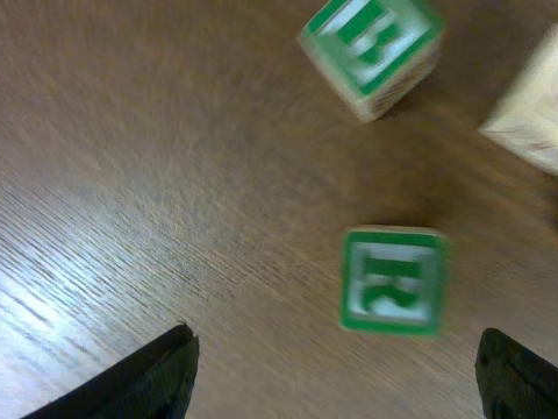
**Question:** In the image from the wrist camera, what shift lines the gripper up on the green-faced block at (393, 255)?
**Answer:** 0.017 metres right and 0.013 metres up

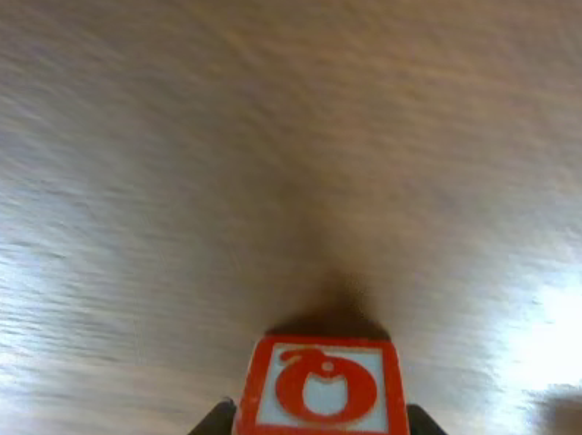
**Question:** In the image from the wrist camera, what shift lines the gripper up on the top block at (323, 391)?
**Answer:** 0.001 metres right and 0.013 metres up

